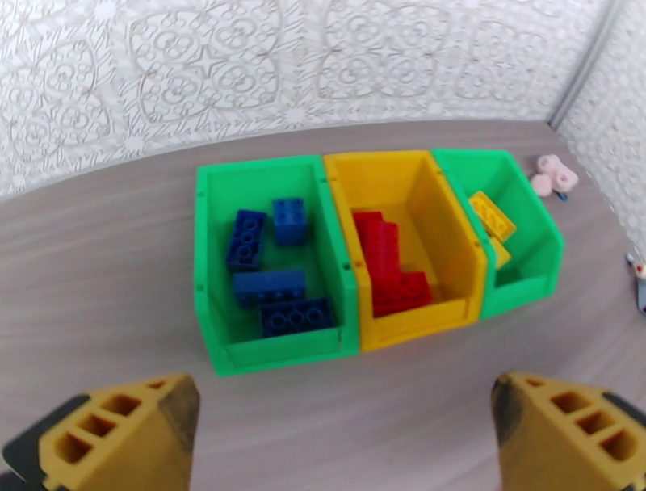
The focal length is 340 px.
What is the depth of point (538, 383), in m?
0.07
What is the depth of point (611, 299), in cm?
36.9
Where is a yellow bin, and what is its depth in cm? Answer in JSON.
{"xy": [402, 185], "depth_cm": 37.6}
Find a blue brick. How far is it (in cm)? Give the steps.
Location: (258, 287)
Endpoints: (233, 291), (304, 286)
Apparent size = √((304 - 233)² + (291 - 286)²) = 71 px
Real size ≈ 6.3 cm
Distance = focal length · real size / apparent size = 340 · 6.3 / 71 = 30.2 cm
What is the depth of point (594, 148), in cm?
55.7
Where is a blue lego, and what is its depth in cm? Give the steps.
Location: (290, 217)
Endpoints: (289, 199), (291, 246)
Apparent size = √((291 - 289)² + (246 - 199)²) = 47 px
Real size ≈ 4.7 cm
Distance = focal length · real size / apparent size = 340 · 4.7 / 47 = 34.0 cm
